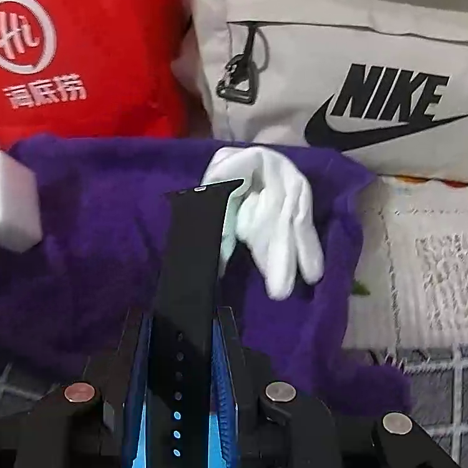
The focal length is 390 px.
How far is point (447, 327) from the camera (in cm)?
20.3
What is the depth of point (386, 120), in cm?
25.4
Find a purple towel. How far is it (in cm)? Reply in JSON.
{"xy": [52, 304], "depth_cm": 27.0}
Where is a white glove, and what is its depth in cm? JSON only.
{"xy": [270, 214], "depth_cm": 22.7}
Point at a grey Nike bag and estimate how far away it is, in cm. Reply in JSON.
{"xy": [391, 51], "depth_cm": 23.0}
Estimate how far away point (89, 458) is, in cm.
6.2
